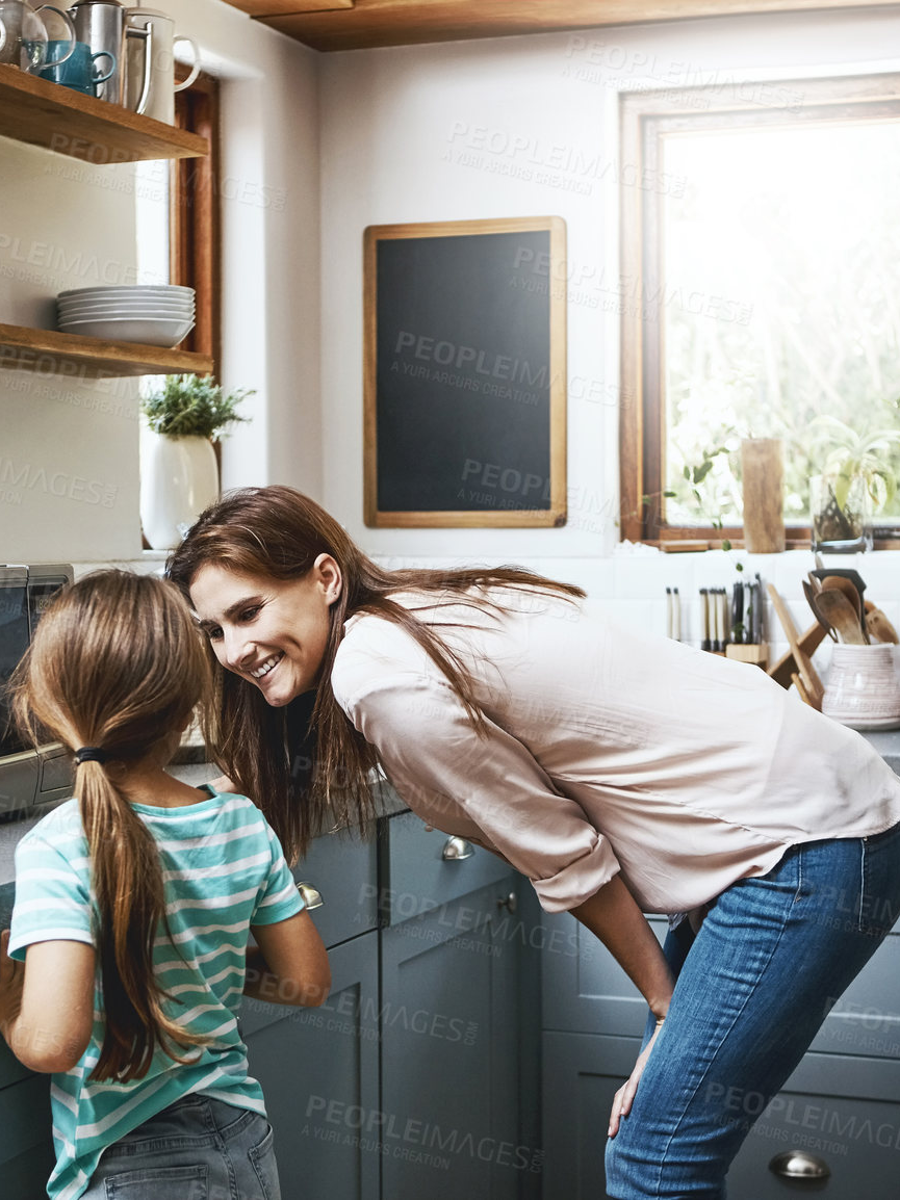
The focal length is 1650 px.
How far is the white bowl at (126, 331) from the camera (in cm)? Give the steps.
Edge pixels: (58, 326), (187, 333)
Real span ≈ 19.8 cm
Span in the image = √((187 - 58)² + (333 - 326)²) = 129 px
Distance from the camera = focal length · real span / span in the image = 1650 · 19.8 / 129 = 253.3 cm
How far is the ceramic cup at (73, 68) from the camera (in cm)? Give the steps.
Edge pixels: (30, 47), (112, 76)
Real span ≈ 12.6 cm
Span in the image = √((112 - 30)² + (76 - 47)²) = 87 px
Distance from the camera = focal length · real span / span in the image = 1650 · 12.6 / 87 = 239.0 cm
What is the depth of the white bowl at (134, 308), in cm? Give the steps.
Edge pixels: (58, 311), (194, 308)
Real span ≈ 20.9 cm
Span in the image = √((194 - 58)² + (311 - 308)²) = 136 px
Distance from the camera = focal length · real span / span in the image = 1650 · 20.9 / 136 = 253.6 cm
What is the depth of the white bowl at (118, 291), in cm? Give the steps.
Edge pixels: (58, 293), (195, 292)
Real span ≈ 20.9 cm
Span in the image = √((195 - 58)² + (293 - 292)²) = 137 px
Distance from the camera = focal length · real span / span in the image = 1650 · 20.9 / 137 = 251.7 cm
